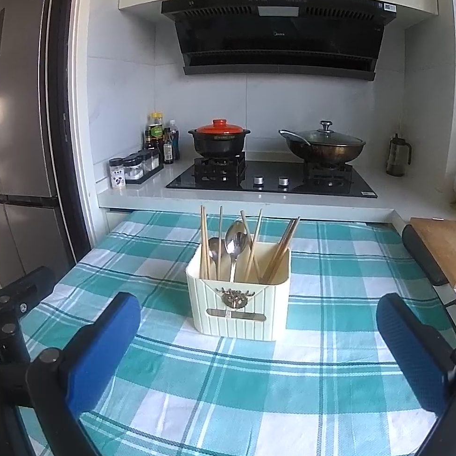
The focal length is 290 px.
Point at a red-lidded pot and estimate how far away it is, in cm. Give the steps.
Pixel: (219, 139)
Endpoints: (193, 138), (244, 138)
Span in the image = 244 - 193 = 51 px
True span ≈ 20.2 cm
Depth = focal length · true span / span in the image = 290 · 20.2 / 51 = 114.9 cm
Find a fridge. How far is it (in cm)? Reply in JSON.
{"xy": [17, 221], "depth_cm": 96.7}
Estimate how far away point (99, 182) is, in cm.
93.1
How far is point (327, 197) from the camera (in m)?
0.927
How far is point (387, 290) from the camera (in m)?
0.560
